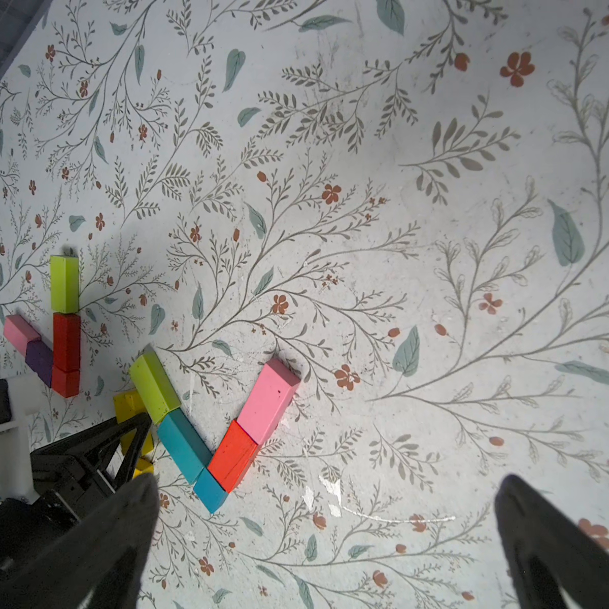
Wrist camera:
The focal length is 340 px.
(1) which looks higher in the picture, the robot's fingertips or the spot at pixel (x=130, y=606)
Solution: the robot's fingertips
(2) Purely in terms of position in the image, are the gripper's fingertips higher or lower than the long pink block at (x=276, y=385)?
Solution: lower
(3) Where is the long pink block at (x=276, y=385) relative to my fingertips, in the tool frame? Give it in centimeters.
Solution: left: 4.4 cm, down: 8.8 cm and forward: 14.7 cm
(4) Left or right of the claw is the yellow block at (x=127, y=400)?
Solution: left
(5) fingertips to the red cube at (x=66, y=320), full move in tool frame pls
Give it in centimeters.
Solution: left: 30.4 cm, down: 10.9 cm and forward: 27.4 cm
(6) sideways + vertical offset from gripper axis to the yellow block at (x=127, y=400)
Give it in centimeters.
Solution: left: 20.6 cm and down: 15.3 cm
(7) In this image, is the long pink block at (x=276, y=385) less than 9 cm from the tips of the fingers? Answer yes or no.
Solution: no
